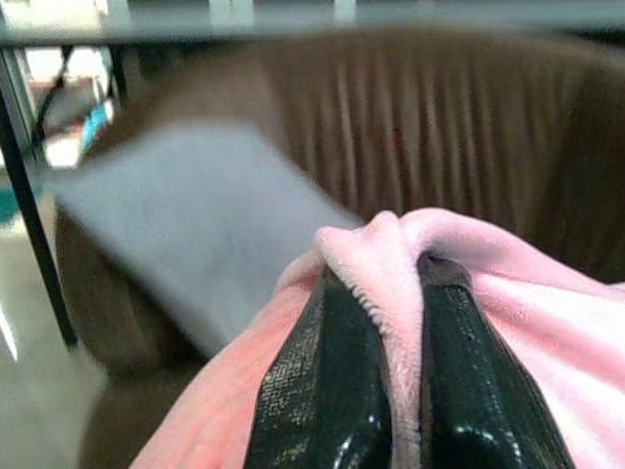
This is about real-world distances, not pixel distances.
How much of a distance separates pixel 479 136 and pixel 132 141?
18.34 inches

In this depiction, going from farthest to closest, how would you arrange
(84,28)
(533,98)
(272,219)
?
(84,28) > (533,98) > (272,219)

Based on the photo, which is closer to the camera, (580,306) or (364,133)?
(580,306)

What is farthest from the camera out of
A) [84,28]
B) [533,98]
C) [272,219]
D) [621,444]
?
[84,28]

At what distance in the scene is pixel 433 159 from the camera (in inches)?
28.92

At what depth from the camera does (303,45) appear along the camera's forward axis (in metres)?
0.757

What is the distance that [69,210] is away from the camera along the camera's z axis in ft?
1.593

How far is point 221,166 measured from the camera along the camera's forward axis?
50.5 cm

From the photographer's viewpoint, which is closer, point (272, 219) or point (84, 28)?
point (272, 219)

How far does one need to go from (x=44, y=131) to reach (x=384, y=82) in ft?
2.521

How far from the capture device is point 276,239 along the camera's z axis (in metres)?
0.463

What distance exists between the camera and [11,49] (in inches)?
35.86

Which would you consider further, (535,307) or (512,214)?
(512,214)

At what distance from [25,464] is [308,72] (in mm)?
858

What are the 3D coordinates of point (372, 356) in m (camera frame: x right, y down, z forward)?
(0.008, 0.015, 0.064)

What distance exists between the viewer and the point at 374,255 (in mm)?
80

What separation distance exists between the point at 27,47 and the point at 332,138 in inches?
22.91

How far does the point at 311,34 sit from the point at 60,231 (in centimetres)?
45.5

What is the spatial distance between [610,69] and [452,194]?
28.0 centimetres

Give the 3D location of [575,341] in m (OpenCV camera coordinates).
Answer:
(0.054, 0.022, 0.102)

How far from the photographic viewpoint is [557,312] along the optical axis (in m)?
0.105

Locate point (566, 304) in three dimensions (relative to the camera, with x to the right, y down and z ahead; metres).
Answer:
(0.054, 0.015, 0.107)

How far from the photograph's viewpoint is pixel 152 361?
1.943 ft
